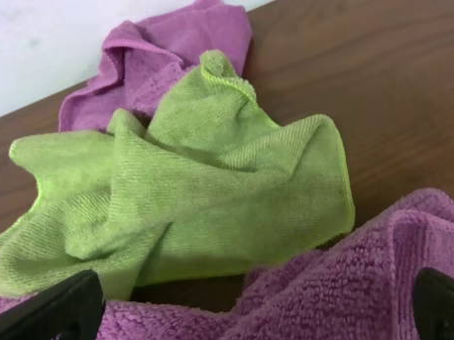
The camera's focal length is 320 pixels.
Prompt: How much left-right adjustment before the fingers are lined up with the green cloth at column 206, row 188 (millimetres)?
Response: left 26

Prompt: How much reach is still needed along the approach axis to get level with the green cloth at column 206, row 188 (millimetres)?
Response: 91

